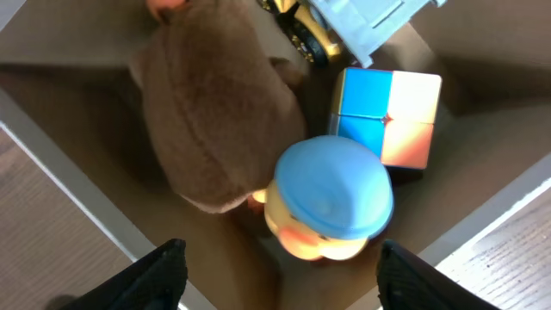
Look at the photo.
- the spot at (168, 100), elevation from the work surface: 3 inches
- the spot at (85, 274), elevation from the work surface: 0 inches
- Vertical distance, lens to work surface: 8 inches
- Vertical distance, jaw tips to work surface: 4 inches
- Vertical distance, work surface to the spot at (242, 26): 2 inches
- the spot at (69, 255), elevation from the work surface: 0 inches
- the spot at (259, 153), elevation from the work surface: 3 inches
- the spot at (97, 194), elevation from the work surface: 4 inches
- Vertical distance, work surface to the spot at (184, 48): 3 inches
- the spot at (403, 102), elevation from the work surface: 2 inches
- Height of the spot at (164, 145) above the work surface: 3 inches
